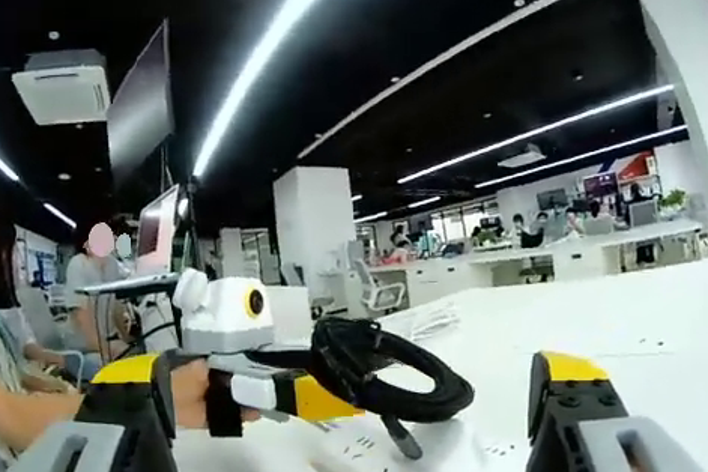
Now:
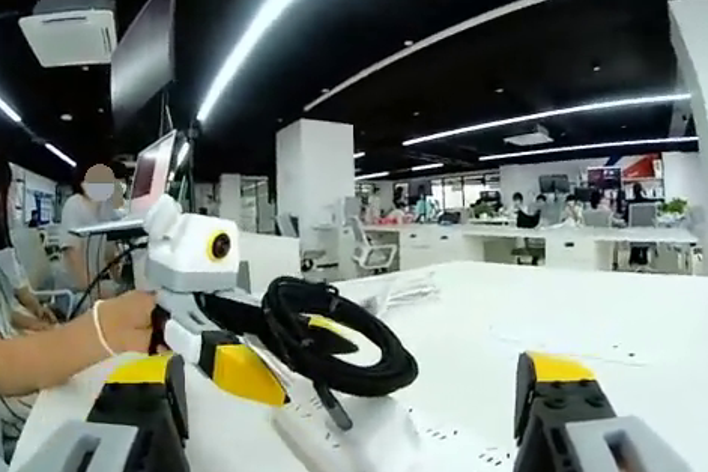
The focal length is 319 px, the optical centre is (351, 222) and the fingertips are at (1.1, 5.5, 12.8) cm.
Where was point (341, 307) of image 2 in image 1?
[385, 341]
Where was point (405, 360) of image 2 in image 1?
[458, 384]
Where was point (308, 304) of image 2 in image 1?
[355, 341]
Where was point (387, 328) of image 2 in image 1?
[434, 356]
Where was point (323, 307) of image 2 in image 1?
[368, 343]
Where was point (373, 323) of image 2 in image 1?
[419, 354]
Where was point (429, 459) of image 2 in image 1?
out of view
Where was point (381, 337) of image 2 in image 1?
[430, 366]
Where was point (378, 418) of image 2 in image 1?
[445, 442]
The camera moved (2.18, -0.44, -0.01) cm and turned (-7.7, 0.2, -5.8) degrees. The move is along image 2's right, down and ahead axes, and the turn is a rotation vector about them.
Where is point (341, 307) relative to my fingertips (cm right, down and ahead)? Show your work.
In image 1: (385, 341)
Lens distortion: small
With the camera's turn undone = (385, 341) rotated by (7.7, -0.2, 5.8) degrees = (373, 297)
Disparity in x = 373 - 341 = 32 px
Pixels from centre = 373 - 351 = 22 px
Depth = (focal length * move right - pixels from centre * move ahead) / disparity = (319 * 2.18 - 22 * (-0.01)) / 32 = (695.42 - (-0.22)) / 32 = 695.64 / 32 = 21.7 cm
Right of the camera = (x - centre x) * depth / focal length = (341 - 351) * 21.7 / 319 = -0.7 cm
Down from the camera = (y - centre y) * depth / focal length = (307 - 222) * 21.7 / 319 = 5.8 cm
Offset = (right, down, depth) - fingertips = (-0.7, 5.8, 21.7) - (1.1, 5.5, 12.8) = (-1.8, 0.3, 8.9) cm
Would closing now pinch that exact spot? no
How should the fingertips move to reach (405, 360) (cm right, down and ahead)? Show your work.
In image 1: (458, 384)
Lens distortion: too large to triangulate
Depth ≈ 17.1 cm
Right of the camera ≈ 3.1 cm
Down from the camera ≈ 8.0 cm
Offset = (right, down, depth) - fingertips = (3.1, 8.0, 17.1) - (1.1, 5.5, 12.8) = (2.0, 2.5, 4.3) cm
Would closing now pinch that exact spot? no
